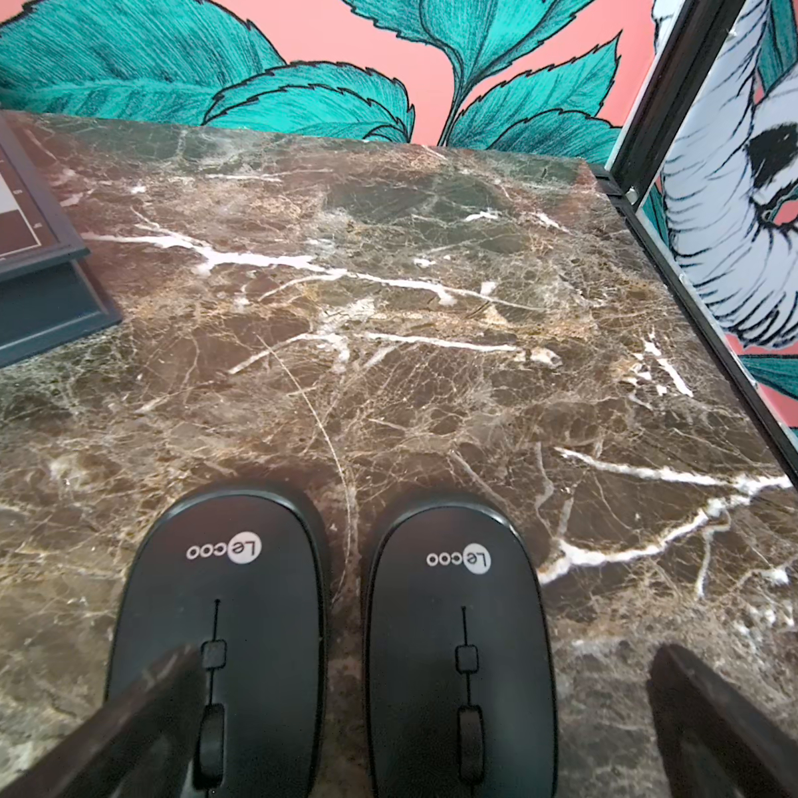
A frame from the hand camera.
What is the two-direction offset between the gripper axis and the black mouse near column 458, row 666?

Right 0.9 cm, down 2.5 cm.

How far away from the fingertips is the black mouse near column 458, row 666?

3.2 cm.

